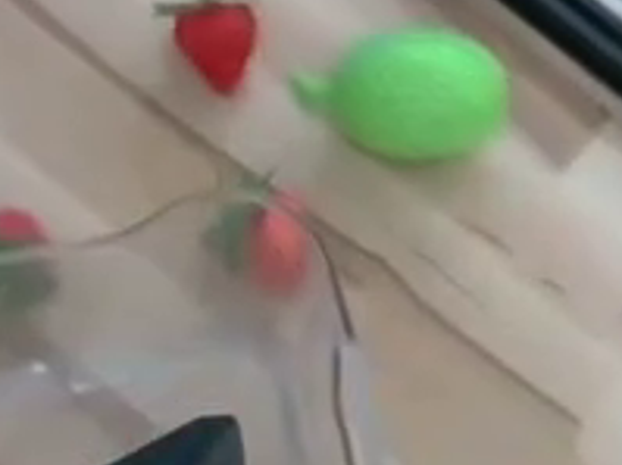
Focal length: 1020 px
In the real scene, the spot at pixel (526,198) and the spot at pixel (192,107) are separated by 138 mm, point to point.
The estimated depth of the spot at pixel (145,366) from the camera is 386 mm.
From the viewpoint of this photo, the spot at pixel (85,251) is 402 mm away.
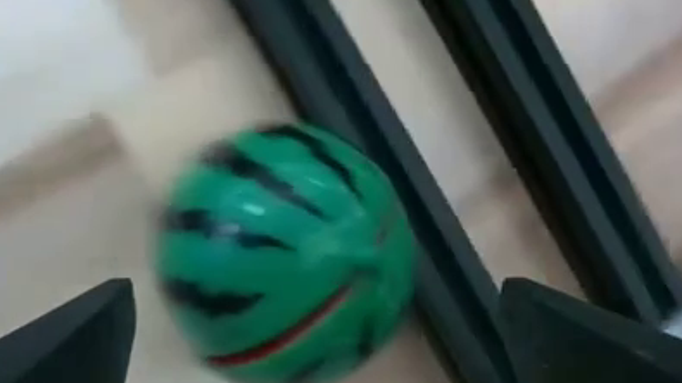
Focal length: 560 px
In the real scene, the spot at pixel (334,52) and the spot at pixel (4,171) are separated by 98 mm, point to point.
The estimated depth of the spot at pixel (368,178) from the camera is 124 mm.
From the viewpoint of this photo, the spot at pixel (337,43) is 157 mm away.
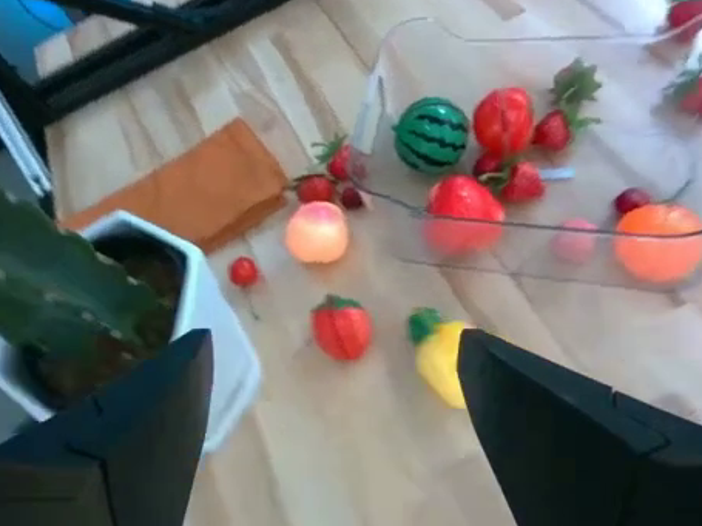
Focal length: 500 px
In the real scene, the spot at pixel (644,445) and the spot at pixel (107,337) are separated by 272 mm, point to point.
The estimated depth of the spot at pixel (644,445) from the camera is 64 mm.
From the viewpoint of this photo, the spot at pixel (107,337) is 273 mm away.
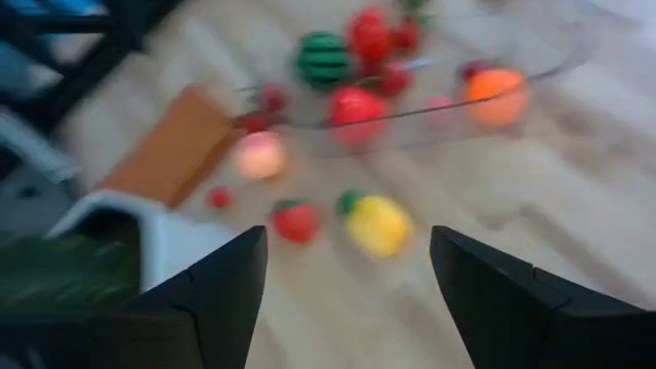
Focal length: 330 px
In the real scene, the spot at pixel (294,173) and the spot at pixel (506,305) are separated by 322 mm, point to point.
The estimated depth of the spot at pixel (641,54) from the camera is 299 mm.
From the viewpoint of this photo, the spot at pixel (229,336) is 72 mm away.
